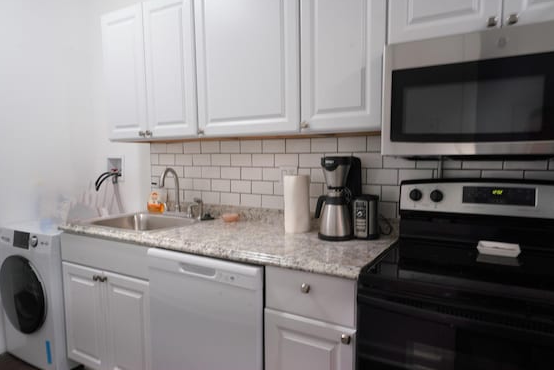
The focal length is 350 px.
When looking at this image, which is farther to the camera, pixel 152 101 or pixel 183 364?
pixel 152 101

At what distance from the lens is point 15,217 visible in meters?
2.39

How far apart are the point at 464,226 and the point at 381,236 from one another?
357 millimetres

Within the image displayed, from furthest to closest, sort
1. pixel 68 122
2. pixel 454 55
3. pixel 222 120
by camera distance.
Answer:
pixel 68 122 > pixel 222 120 > pixel 454 55

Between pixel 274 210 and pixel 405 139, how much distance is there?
0.95m

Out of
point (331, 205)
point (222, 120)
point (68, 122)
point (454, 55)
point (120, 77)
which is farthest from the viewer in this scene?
point (68, 122)

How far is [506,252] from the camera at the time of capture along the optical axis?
119 cm

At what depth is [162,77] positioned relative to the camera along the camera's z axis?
195 centimetres

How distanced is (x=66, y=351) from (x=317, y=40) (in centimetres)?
220

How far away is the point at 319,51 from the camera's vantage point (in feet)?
4.85

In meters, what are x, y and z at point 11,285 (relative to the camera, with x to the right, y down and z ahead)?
(-1.62, 0.62, 2.21)

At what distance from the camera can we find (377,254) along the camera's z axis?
1.25 meters

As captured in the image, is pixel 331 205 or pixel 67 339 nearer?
pixel 331 205

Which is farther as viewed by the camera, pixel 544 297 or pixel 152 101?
pixel 152 101

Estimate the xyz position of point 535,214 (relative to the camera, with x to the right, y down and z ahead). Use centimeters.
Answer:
(92, 10, 119)

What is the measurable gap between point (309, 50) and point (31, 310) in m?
2.14

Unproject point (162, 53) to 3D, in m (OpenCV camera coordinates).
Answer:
(-0.61, -0.71, 1.93)

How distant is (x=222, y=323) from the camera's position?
4.44ft

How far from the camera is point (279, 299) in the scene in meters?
1.25

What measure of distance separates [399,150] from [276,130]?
59cm

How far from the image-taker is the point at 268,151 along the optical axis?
201cm

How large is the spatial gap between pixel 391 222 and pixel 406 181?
0.29 meters

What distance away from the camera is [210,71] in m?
1.78
